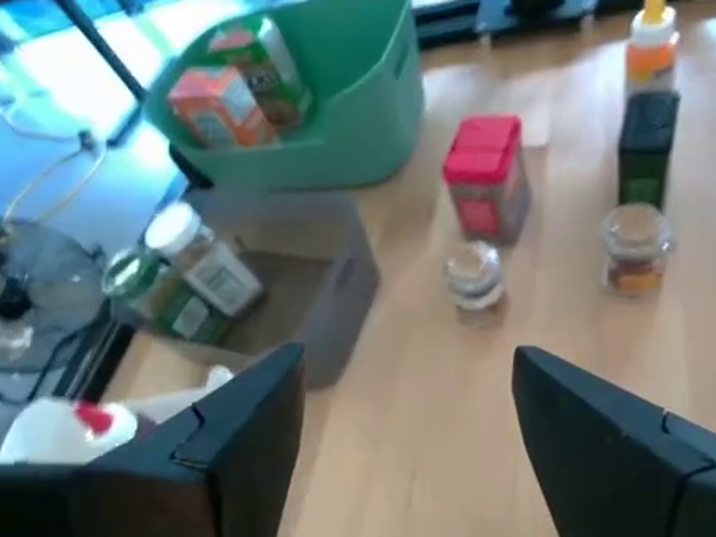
Q: Which direction should a lid resting on the orange-tipped bottle @ (653, 26) be shifted in the image to cover the red-lidded jar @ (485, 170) instead, right or left?
A. left B. right
A: A
Q: If this image were shown on a transparent display and viewed from its back, is the orange-tipped bottle @ (653, 26) to the right or left of the red-lidded jar?
A. right B. left
A: B
Q: After turning the picture upside down, would the red-lidded jar end up nearer the top edge than the orange-tipped bottle @ (653, 26)?
A. no B. yes
A: B
